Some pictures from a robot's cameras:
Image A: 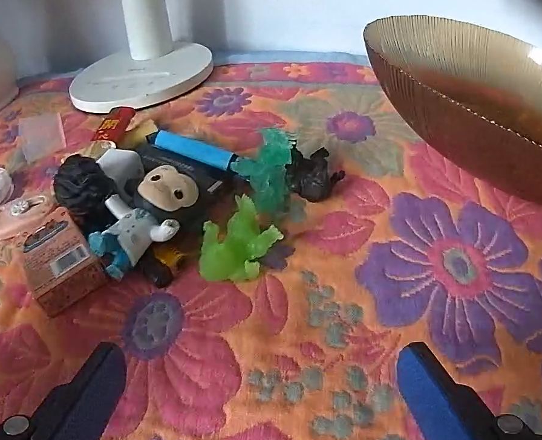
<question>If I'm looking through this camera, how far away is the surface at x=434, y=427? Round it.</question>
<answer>0.08 metres.</answer>
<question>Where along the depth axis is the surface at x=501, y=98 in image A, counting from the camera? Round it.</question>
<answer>0.33 metres.</answer>
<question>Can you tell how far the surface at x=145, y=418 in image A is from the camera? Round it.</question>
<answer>0.13 metres.</answer>
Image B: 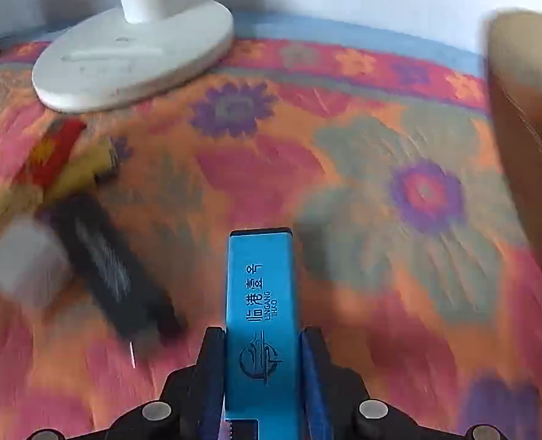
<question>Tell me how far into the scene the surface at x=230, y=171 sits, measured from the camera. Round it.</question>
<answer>0.17 metres.</answer>
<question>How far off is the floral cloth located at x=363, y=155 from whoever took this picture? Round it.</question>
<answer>0.18 metres.</answer>
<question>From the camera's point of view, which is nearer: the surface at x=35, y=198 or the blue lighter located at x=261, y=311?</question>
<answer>The blue lighter located at x=261, y=311.</answer>
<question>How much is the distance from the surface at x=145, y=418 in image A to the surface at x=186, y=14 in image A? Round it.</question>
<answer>0.45 metres.</answer>
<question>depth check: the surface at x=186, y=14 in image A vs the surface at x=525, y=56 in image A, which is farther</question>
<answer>The surface at x=186, y=14 in image A.</answer>
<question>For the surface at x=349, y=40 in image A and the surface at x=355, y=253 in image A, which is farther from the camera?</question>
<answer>The surface at x=349, y=40 in image A.</answer>
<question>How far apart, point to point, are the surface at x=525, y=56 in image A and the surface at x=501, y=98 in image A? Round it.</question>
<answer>0.06 metres.</answer>
